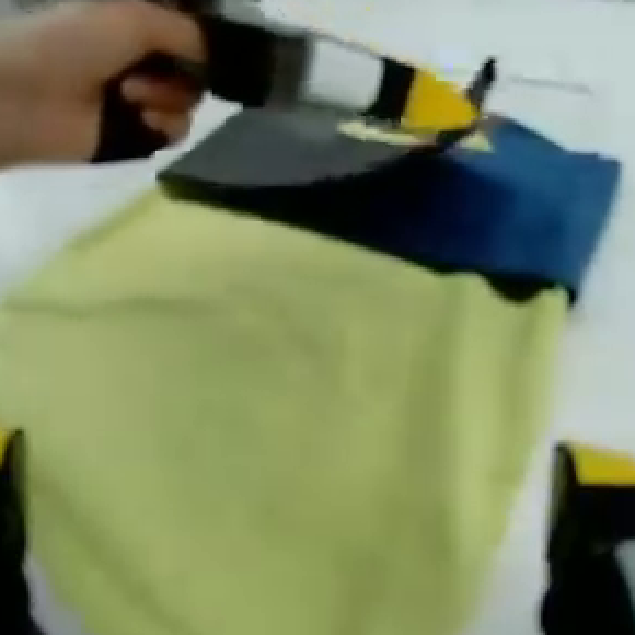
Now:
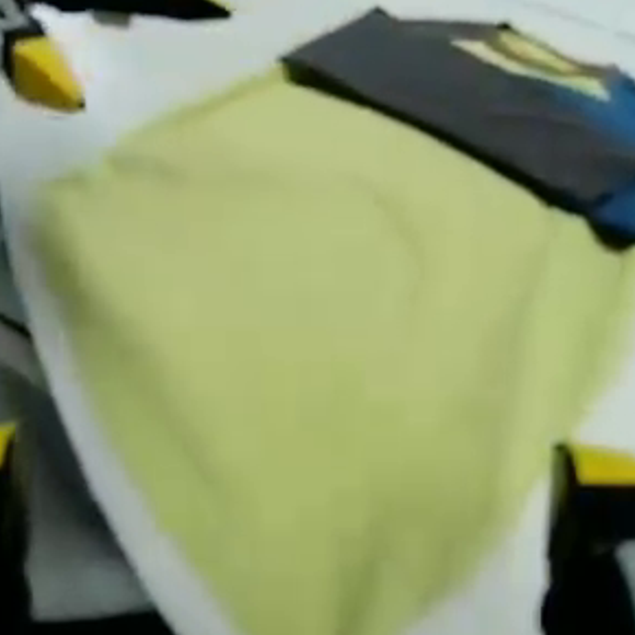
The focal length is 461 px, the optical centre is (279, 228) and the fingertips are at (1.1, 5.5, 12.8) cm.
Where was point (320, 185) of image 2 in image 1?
[212, 303]
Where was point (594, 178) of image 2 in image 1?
[488, 233]
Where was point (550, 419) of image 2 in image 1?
[487, 487]
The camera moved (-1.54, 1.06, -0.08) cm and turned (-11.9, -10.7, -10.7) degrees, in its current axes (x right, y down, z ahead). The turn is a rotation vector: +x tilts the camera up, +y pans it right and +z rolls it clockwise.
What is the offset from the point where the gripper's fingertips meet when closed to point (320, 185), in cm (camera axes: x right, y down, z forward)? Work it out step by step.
In image 1: (212, 303)
Lens distortion: too large to triangulate
Estimated depth: about 27.2 cm
Right of the camera = (x - centre x) * depth / focal length = (320 - 279) * 27.2 / 461 = 2.4 cm
Down from the camera = (y - centre y) * depth / focal length = (185 - 228) * 27.2 / 461 = -2.5 cm
From the fingertips = (right, down, depth) - fingertips = (2.4, -2.5, 27.2) - (1.1, 5.5, 12.8) = (1.3, -8.0, 14.4) cm
Between the fingers? no
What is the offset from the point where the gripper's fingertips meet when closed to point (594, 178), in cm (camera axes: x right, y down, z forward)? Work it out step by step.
In image 1: (488, 233)
Lens distortion: too large to triangulate
Estimated depth: about 21.7 cm
Right of the camera: about 17.9 cm
Down from the camera: about -2.9 cm
From the fingertips = (right, down, depth) - fingertips = (17.9, -2.9, 21.7) - (1.1, 5.5, 12.8) = (16.8, -8.4, 8.9) cm
Between the fingers? no
